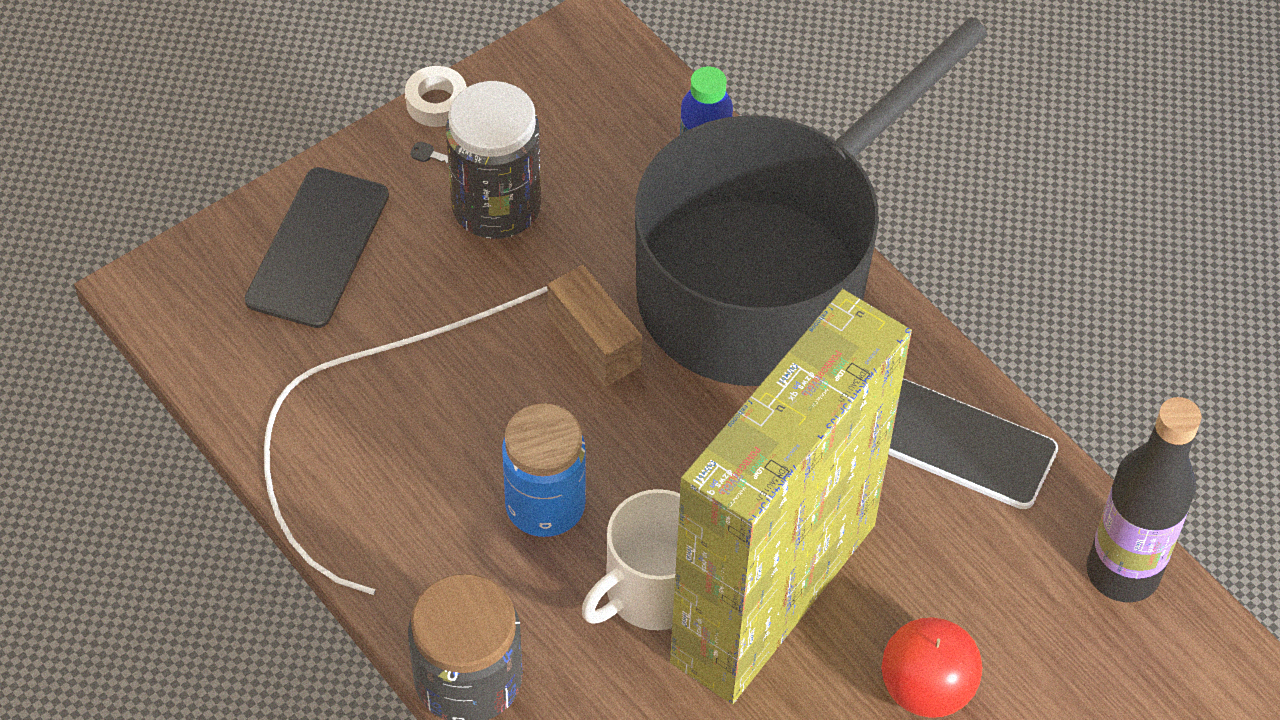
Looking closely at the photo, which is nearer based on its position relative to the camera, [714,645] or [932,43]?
[714,645]

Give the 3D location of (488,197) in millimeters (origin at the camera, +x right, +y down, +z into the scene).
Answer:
(-128, -137, 2133)

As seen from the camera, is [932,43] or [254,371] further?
[932,43]

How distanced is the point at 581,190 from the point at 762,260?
17.5cm

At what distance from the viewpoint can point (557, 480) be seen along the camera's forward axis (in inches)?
76.85

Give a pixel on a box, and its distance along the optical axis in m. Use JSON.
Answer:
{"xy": [785, 494], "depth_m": 1.747}

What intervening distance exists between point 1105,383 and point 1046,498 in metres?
1.089

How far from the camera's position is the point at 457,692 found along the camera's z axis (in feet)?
6.180

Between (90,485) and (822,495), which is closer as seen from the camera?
(822,495)

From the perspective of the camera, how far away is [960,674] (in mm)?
1896

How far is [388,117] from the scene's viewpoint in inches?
89.05

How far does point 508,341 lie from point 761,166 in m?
0.266

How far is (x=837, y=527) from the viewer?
6.332ft

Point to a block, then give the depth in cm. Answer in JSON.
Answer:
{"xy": [594, 325], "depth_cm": 208.2}

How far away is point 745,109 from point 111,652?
109.7 centimetres

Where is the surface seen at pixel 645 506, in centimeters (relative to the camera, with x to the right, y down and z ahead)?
(0.4, 11.4, 197.0)

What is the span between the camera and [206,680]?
286.8cm

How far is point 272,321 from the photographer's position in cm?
213.8

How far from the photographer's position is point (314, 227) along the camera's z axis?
7.161ft
